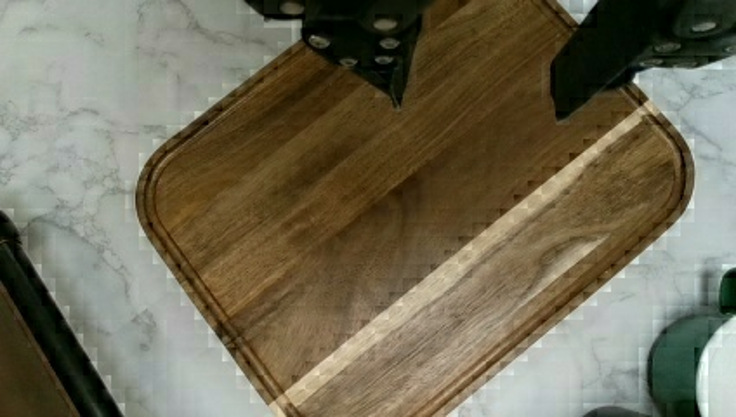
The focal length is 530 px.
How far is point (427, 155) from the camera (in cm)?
44.5
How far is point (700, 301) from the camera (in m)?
0.430
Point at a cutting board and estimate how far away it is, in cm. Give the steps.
Location: (384, 238)
Edges: (301, 43), (529, 343)
Size in pixels = sqrt((529 - 301)^2 + (343 - 43)^2) = 377 px
Actual size ≈ 31.4 cm
Depth = focal length * actual size / size in pixels = 530 * 31.4 / 377 = 44.1 cm
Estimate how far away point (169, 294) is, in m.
0.448
